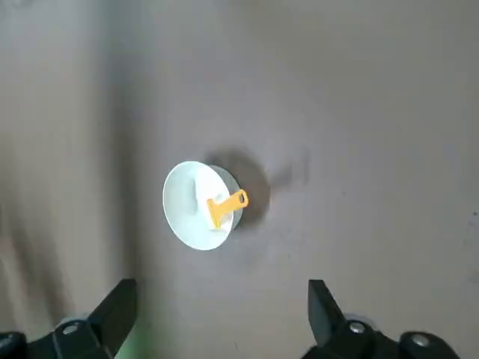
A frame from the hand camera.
Say whether the oil brush located at column 230, row 206 is less than 3.8 in from the pincer tips. (yes/no)
no
Give the depth of the bowl located at column 183, row 210 relative to the camera. Round it.
approximately 17 in
Is the gripper lined up with the bowl located at column 183, row 210 to within 2 in? (yes/no)
no
